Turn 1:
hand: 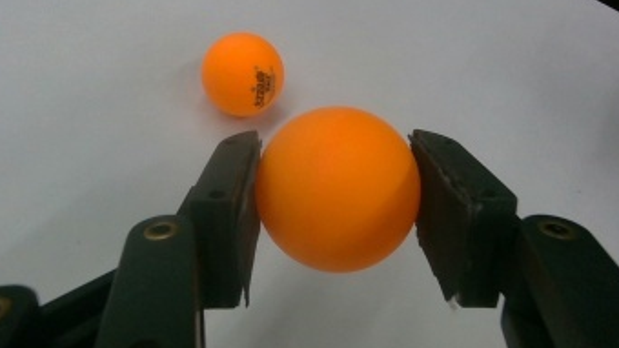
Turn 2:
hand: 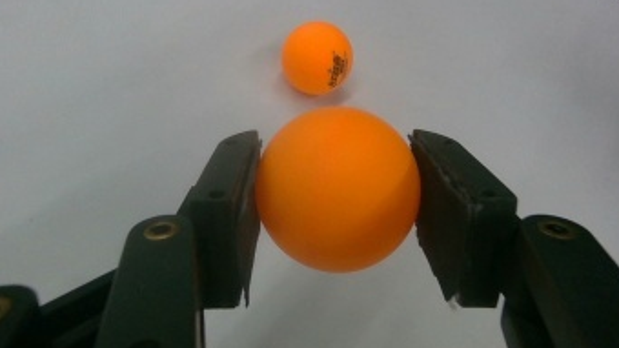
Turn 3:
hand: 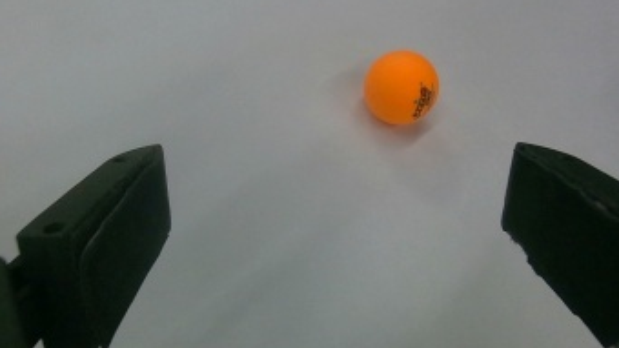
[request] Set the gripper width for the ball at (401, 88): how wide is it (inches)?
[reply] About 1.5 inches
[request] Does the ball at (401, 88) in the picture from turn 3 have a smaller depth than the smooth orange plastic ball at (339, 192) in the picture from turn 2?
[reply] Nope
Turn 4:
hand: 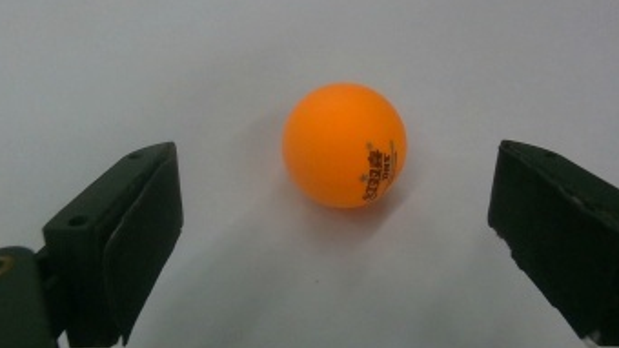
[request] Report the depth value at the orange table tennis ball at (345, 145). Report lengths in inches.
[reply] About 4.4 inches
